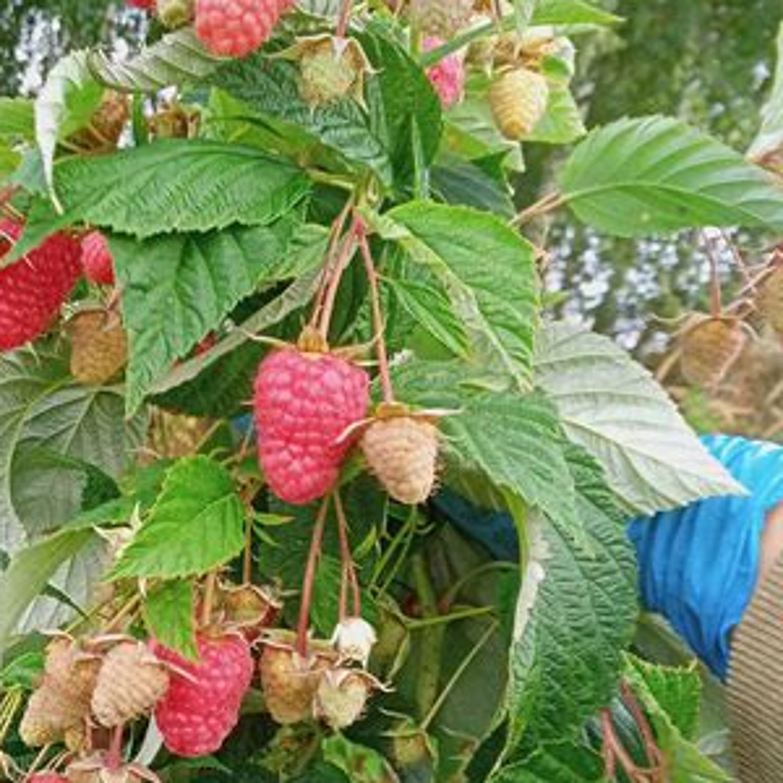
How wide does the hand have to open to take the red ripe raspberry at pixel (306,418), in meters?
0.020 m
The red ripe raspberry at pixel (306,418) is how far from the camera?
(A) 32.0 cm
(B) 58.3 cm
A
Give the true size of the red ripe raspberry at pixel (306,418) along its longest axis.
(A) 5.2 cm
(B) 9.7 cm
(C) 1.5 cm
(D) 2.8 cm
D
